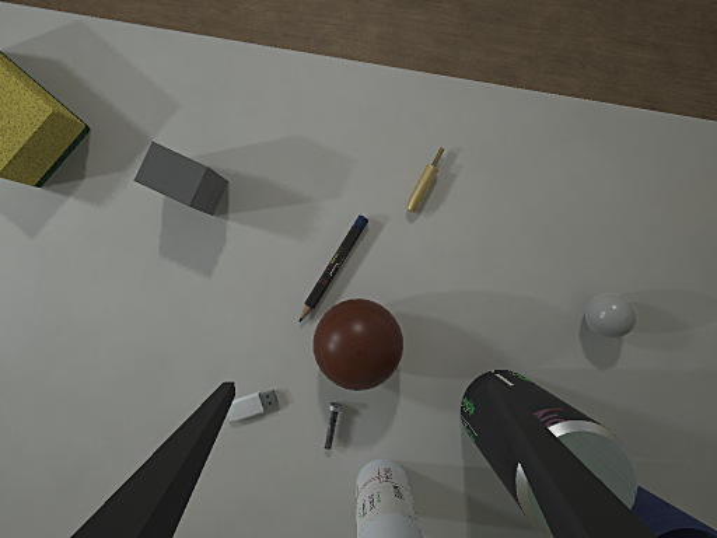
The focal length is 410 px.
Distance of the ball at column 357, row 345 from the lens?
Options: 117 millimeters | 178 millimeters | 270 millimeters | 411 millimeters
270 millimeters
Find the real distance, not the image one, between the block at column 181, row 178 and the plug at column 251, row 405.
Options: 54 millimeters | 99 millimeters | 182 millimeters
182 millimeters
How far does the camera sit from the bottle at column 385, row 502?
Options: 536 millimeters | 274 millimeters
274 millimeters
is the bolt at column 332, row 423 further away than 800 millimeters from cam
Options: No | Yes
No
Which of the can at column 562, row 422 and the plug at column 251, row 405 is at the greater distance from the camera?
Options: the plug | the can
the plug
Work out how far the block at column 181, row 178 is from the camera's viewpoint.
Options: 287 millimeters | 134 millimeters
287 millimeters
